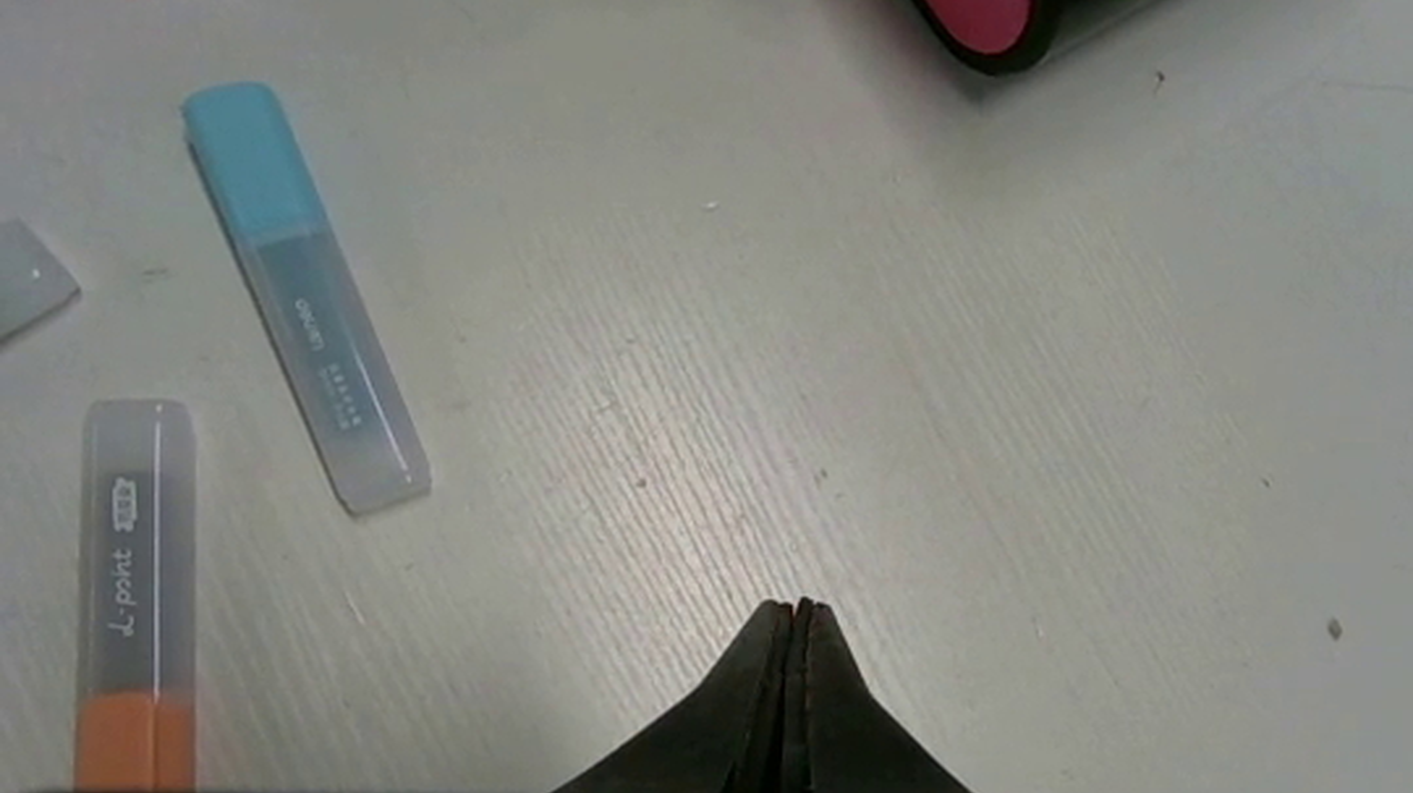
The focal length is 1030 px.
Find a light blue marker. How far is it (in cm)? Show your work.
Location: (242, 134)
Opposite edges: (219, 86), (392, 502)
Size in pixels = √((392 - 219)² + (502 - 86)²) = 451 px
True size ≈ 11.8 cm
Distance = focal length × true size / size in pixels = 1030 × 11.8 / 451 = 26.9 cm
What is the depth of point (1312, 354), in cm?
36.8
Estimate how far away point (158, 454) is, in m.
0.252
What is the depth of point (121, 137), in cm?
27.3
